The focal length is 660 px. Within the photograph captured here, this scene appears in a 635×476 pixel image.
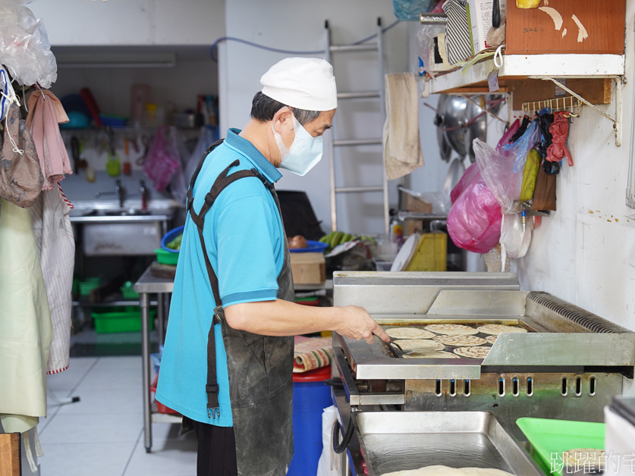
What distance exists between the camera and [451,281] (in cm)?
214

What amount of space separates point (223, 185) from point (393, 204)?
357 cm

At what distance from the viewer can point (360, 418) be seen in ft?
4.78

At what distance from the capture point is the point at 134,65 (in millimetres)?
5629

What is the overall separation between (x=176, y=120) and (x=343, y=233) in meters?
2.74

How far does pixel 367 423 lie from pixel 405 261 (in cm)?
143

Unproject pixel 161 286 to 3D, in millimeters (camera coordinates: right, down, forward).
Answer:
(-705, 222, 2964)

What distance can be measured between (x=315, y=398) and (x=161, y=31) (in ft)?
11.4

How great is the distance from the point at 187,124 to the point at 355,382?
15.1 ft

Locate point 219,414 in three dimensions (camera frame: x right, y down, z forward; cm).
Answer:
(-23, 41, 152)

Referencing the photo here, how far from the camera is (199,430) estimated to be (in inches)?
63.3

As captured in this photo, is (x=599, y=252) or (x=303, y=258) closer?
(x=599, y=252)

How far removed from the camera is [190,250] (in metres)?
1.52

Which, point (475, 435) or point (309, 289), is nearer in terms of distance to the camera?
point (475, 435)

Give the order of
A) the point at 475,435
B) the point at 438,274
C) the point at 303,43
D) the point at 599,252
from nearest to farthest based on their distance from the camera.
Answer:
the point at 475,435, the point at 599,252, the point at 438,274, the point at 303,43

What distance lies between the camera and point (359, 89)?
4.63 m

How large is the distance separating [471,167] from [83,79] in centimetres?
489

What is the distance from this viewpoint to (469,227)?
7.19ft

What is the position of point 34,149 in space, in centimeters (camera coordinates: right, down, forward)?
(-89, -28, 205)

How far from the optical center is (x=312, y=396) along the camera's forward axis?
2.34m

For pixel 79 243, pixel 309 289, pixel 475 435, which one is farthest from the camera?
pixel 79 243

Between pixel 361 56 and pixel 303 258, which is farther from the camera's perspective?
pixel 361 56

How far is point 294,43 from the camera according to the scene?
4573mm
